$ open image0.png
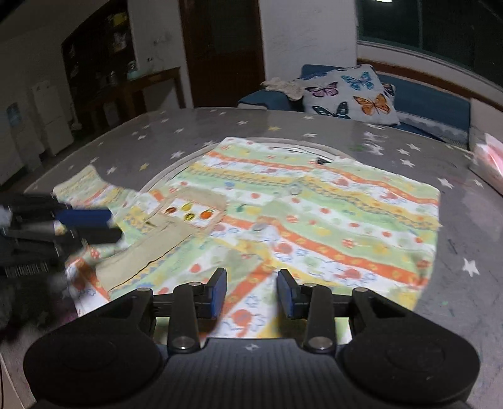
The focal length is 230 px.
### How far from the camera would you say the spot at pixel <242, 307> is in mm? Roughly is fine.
146

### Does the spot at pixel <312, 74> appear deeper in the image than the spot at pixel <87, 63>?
no

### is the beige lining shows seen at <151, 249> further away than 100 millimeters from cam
yes

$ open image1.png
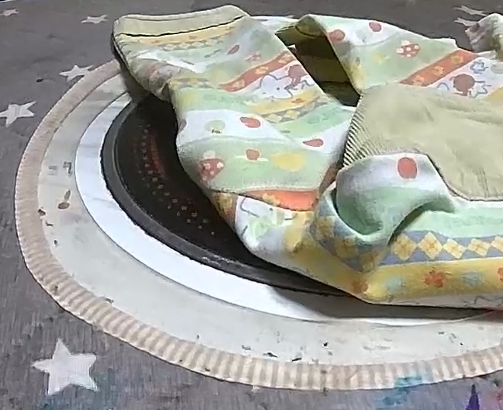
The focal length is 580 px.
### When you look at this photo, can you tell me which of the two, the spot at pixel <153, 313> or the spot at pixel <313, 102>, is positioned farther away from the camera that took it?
spot at pixel <313, 102>

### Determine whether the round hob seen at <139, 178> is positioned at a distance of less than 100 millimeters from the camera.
no

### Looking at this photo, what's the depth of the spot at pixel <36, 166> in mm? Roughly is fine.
280

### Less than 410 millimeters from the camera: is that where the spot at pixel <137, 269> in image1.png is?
yes

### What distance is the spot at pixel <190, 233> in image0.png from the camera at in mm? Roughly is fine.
215

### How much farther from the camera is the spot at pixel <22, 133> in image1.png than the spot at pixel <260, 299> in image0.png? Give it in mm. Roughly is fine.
158

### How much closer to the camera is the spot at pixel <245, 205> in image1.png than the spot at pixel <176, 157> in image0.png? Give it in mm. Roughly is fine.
136

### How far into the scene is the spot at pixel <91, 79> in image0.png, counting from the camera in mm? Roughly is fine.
2684

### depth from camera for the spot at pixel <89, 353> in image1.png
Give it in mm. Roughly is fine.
184

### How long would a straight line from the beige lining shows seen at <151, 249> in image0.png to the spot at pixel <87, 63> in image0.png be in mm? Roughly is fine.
4345

